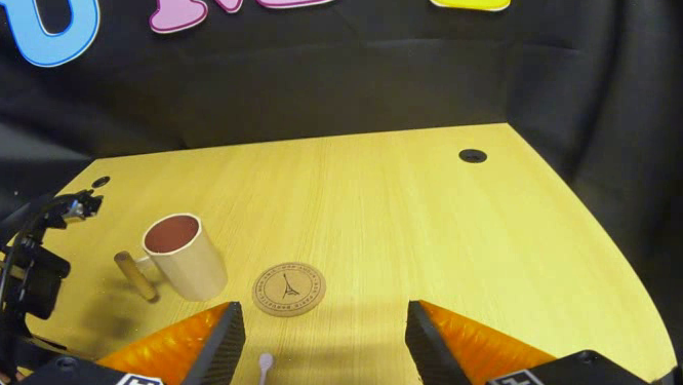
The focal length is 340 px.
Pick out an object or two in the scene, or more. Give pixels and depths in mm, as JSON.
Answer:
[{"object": "counter", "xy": [474, 237], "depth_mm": 405}]

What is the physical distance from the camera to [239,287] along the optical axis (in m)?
0.374

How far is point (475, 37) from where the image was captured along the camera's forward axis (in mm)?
527

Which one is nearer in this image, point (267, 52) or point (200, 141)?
point (267, 52)

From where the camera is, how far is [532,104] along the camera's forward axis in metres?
0.624

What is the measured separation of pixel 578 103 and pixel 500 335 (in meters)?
0.771

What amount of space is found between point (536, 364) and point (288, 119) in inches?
25.90

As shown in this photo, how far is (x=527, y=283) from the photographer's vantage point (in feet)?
1.067

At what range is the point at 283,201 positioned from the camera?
51.9 centimetres

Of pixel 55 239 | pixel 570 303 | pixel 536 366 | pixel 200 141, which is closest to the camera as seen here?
pixel 536 366

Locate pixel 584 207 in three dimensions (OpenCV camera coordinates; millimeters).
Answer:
(379, 37, 412)

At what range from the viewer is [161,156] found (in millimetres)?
715

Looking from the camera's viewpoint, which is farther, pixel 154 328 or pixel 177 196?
pixel 177 196

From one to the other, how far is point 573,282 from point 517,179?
0.241 metres

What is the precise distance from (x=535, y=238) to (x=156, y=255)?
18.00 inches

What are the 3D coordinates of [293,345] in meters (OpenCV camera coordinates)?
(-0.044, 0.178, 0.301)

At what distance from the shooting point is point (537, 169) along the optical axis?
1.687 ft

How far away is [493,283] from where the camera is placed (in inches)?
13.24
